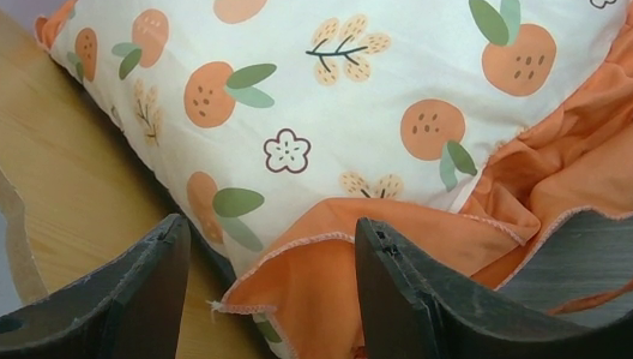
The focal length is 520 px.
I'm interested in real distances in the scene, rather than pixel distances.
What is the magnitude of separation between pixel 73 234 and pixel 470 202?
18.8cm

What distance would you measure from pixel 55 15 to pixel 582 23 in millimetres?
389

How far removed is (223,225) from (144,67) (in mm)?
113

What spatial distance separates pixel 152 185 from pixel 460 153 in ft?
0.691

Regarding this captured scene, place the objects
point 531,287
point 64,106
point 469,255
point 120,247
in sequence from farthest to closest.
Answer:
1. point 531,287
2. point 64,106
3. point 469,255
4. point 120,247

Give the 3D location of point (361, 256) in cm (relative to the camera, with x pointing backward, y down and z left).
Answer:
(-14.4, 2.1, -1.2)

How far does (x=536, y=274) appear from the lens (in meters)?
0.364

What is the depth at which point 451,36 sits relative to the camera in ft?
0.852

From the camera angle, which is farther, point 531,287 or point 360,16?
point 531,287

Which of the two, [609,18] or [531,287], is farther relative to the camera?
[531,287]

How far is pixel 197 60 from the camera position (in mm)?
286

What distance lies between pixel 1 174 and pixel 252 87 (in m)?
0.129

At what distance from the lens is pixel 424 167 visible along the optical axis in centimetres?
25.7

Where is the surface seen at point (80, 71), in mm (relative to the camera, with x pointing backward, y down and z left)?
(-361, -78, 170)

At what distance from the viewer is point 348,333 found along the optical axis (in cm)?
25.1

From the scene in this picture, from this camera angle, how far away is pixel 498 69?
261mm

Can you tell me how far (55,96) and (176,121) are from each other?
10.5 centimetres

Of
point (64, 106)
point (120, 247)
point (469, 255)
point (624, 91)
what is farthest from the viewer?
point (64, 106)

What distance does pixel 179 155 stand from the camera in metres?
0.286

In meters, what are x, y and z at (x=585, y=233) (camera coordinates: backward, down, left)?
(-0.365, 0.037, -0.184)

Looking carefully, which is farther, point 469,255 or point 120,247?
point 469,255

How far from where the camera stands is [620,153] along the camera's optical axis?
27.3cm

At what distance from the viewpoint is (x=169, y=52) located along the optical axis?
11.63 inches
